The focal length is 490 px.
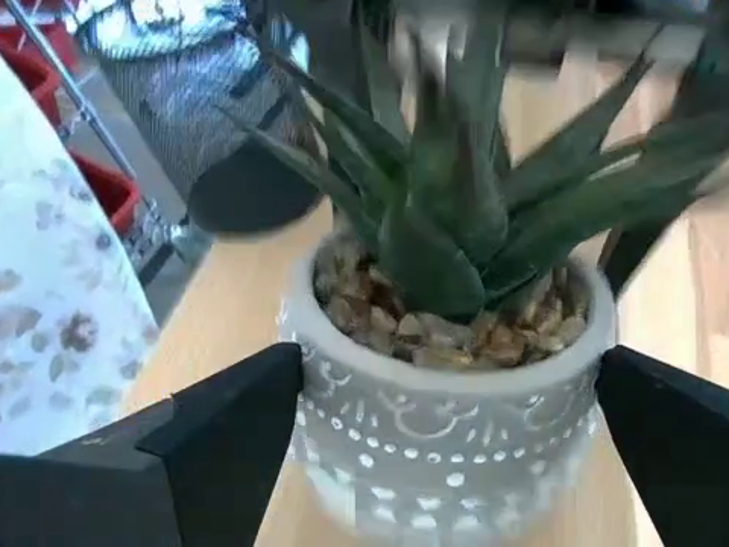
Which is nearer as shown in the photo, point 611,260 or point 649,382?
point 649,382

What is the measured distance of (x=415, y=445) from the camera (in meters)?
0.096

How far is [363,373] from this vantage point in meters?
0.093

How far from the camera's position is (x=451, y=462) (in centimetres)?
9.6

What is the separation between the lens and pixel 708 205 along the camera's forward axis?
1.286 ft

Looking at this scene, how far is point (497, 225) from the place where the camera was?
0.095 meters

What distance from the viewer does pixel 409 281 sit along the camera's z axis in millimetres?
104

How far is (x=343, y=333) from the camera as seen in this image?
107 mm

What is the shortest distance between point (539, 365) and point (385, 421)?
32 mm

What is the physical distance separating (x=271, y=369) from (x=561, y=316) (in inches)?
2.56

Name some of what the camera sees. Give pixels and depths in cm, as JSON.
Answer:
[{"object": "patterned grey pot", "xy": [448, 411], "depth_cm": 9.1}]

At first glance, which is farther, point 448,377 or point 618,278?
point 618,278

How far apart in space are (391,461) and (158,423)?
0.049 metres

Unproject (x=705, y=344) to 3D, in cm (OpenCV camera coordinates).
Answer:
(23.5, 4.9, 31.7)

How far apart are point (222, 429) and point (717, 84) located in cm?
13.5

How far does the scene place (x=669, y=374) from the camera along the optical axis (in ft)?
0.271

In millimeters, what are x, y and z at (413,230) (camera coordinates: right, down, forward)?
(10, -8, 95)

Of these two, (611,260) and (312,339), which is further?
(611,260)
